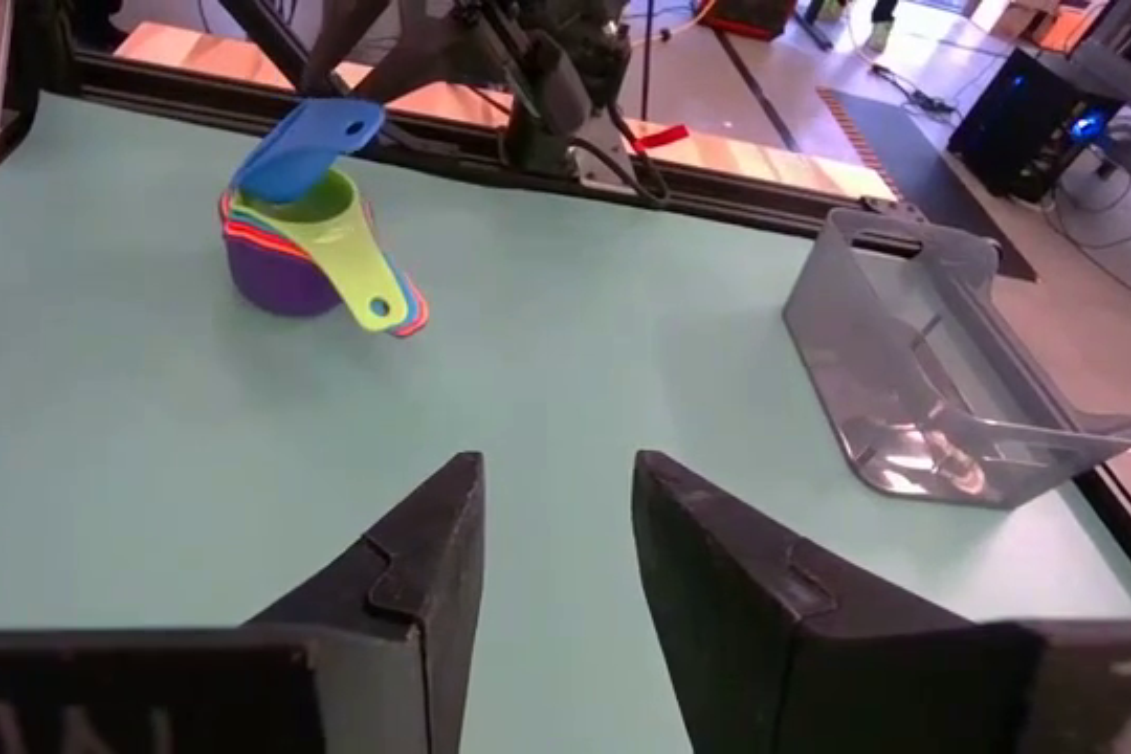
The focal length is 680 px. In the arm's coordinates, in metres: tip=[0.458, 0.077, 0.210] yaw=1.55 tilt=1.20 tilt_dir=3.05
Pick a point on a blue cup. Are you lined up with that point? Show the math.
Blue cup: at (308, 143)
Spot straight below the gripper: below the image
Offset right in the image ≈ -0.094 m
Offset up in the image ≈ 0.239 m
Image right, in the arm's axes = (cos(yaw), sin(yaw)) = (cos(1.55), sin(1.55)) = (0.021, 1.000)
Image up, in the arm's axes = (-sin(yaw), cos(yaw)) = (-1.000, 0.021)
Move = offset right · image right + offset up · image up = -0.094 · (0.021, 1.000) + 0.239 · (-1.000, 0.021) = (-0.241, -0.089) m
Target = tip + move = (0.458, 0.077) + (-0.241, -0.089) = (0.217, -0.012) m
Length of the move = √((-0.241)² + (-0.089)²) = 0.257 m
Lined up (within 0.02 m)? 0.257 ≥ 0.02, so no
